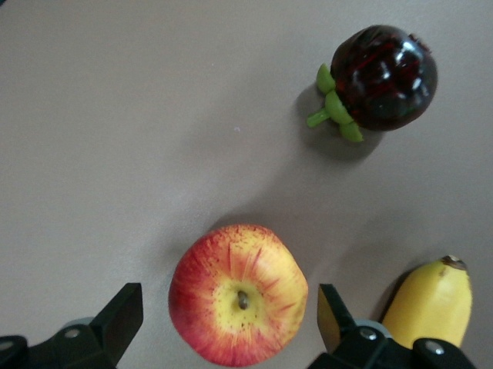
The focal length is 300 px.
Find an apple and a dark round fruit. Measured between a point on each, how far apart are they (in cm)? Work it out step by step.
Apple: pixel (239, 288), depth ≈ 14.6 cm
Dark round fruit: pixel (382, 68), depth ≈ 16.0 cm
Offset in the image plane ≈ 13.7 cm
Depth offset = 16.0 - 14.6 = 1.4 cm
Distance = sqrt(offset in the image plane^2 + depth offset^2) = sqrt(13.7^2 + 1.4^2) = 13.8 cm
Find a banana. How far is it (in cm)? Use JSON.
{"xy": [430, 307], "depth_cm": 17.7}
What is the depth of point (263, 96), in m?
0.211
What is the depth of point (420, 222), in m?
0.210
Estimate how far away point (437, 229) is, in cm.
21.0
